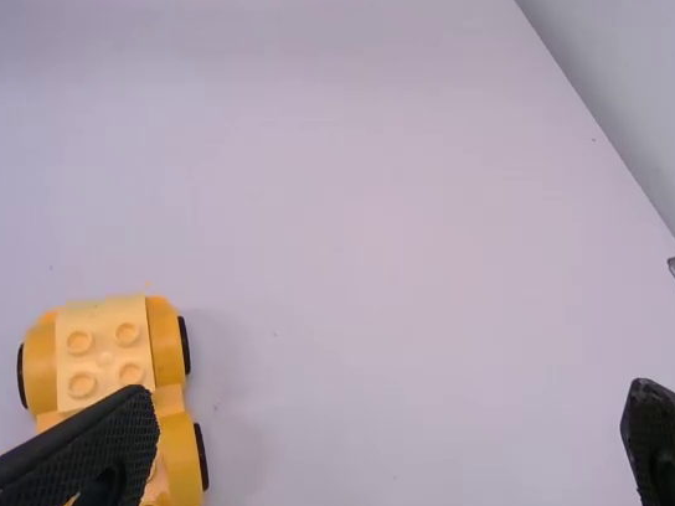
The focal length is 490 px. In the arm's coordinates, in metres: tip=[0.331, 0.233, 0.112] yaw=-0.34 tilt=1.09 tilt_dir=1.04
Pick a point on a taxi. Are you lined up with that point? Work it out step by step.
Taxi: at (106, 356)
Where the gripper would land if lowered vertically: (270, 495)
Error right in the image: about -0.072 m
Error up in the image: about 0.039 m
Image right, in the arm's axes = (cos(yaw), sin(yaw)) = (cos(-0.34), sin(-0.34)) = (0.943, -0.333)
Image up, in the arm's axes = (-sin(yaw), cos(yaw)) = (0.333, 0.943)
Move = error right * image right + error up * image up = -0.072 * (0.943, -0.333) + 0.039 * (0.333, 0.943) = (-0.055, 0.061) m
Goal = tip + move = (0.331, 0.233) + (-0.055, 0.061) = (0.276, 0.294) m
Length of the move = sqrt((-0.055)^2 + 0.061^2) = 0.082 m
Lined up (within 0.02 m)? 0.082 >= 0.02, so no
